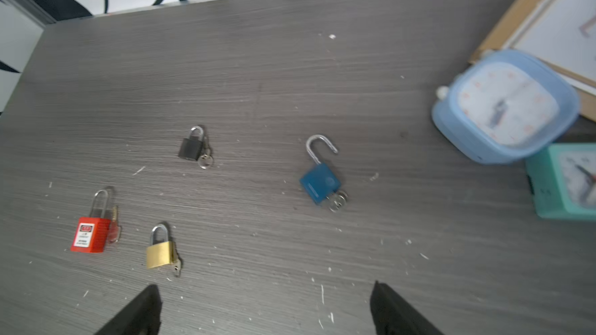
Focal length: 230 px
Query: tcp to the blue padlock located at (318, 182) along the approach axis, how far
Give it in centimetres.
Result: 16.8 centimetres
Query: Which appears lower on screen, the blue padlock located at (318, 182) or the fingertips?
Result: the fingertips
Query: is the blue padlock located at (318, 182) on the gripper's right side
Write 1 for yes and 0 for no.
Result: 1
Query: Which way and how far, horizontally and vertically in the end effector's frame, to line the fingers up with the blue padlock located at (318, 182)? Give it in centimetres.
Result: right 6.3 centimetres; down 4.9 centimetres
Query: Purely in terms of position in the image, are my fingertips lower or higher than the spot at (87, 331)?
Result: higher
